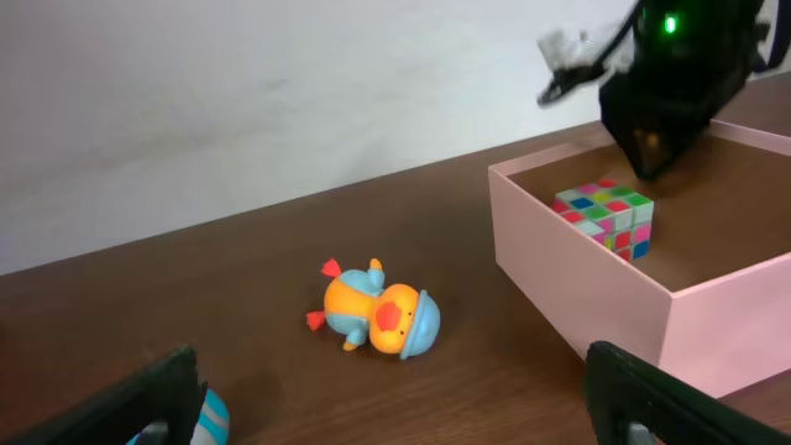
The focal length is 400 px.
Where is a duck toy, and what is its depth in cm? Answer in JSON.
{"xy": [388, 315], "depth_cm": 29.1}
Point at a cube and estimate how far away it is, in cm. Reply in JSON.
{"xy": [608, 210], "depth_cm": 32.6}
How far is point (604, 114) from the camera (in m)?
0.297
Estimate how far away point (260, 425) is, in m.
0.285
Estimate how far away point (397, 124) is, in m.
0.596
